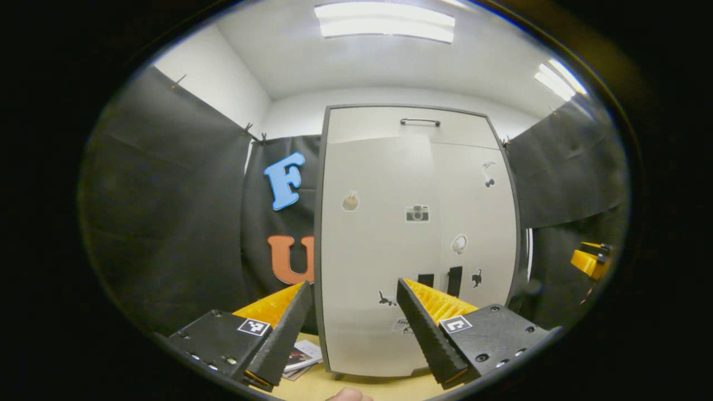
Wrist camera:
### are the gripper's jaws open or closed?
open

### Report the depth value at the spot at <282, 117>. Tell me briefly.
Its depth is about 141.0 cm.

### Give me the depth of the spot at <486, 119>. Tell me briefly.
Roughly 43.0 cm from the viewpoint.

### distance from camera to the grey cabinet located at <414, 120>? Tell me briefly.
Roughly 43.6 cm.

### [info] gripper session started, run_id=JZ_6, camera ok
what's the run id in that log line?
JZ_6

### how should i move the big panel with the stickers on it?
slowly, by its handle

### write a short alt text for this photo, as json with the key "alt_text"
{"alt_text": "fisheye view of a pale panel with stickers and a handle, with foam-like letters on a black curtain and gripper jaws in front"}

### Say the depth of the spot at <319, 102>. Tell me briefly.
The spot at <319, 102> sits about 142.2 cm away.

